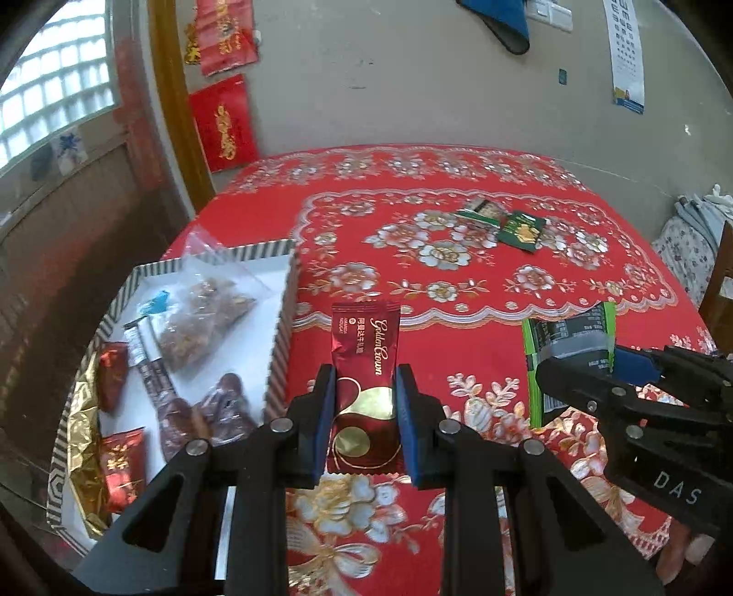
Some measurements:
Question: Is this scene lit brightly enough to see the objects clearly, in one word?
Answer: Yes

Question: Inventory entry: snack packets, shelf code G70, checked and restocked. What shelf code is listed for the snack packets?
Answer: Shelf code G70

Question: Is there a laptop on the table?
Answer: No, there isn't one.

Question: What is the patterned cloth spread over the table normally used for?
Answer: It is used to cover and decorate a table.

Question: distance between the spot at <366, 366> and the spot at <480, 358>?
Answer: about 12.4 centimeters

